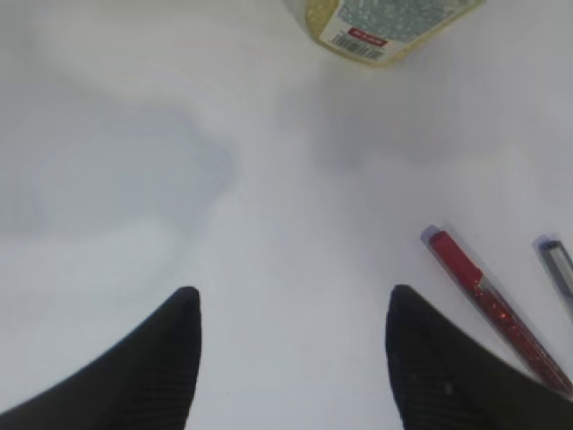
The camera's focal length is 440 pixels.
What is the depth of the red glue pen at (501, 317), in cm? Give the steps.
Actual size ≈ 12.7 cm
Edges: (428, 227), (563, 393)
Size in pixels = √((563 - 428)² + (393 - 227)²) = 214 px
Distance = focal length × actual size / size in pixels = 440 × 12.7 / 214 = 26.1 cm
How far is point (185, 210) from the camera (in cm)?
22.9
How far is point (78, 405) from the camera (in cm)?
6.7
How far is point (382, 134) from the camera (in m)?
0.244
